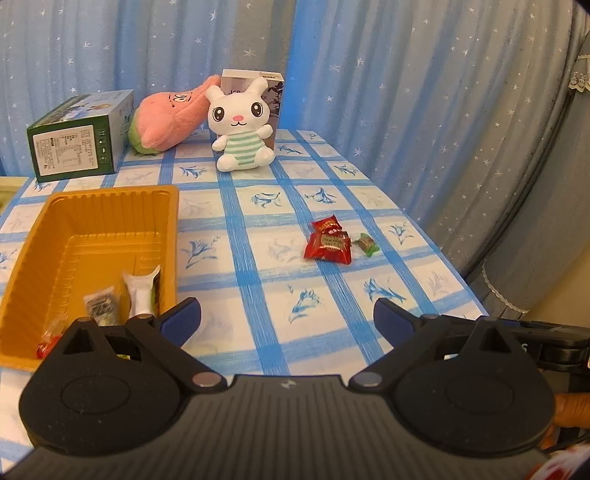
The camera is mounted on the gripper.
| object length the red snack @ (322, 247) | 6.1 centimetres |
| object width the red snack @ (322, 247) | 3.7 centimetres |
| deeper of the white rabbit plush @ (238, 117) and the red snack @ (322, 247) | the white rabbit plush |
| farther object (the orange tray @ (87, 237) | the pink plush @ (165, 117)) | the pink plush |
